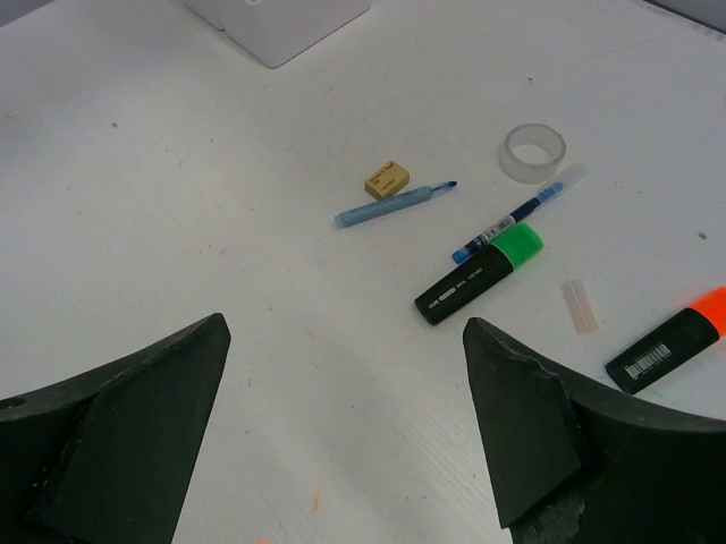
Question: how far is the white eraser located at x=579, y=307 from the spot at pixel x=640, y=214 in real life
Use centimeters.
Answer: 10.3 centimeters

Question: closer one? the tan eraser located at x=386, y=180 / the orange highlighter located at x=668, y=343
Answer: the orange highlighter

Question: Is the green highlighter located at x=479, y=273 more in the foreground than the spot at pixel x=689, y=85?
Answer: yes

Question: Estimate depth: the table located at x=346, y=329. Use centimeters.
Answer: 32.2 centimeters

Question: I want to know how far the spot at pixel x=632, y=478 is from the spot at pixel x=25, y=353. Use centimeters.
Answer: 39.8 centimeters

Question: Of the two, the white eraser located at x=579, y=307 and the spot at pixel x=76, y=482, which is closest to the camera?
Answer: the spot at pixel x=76, y=482

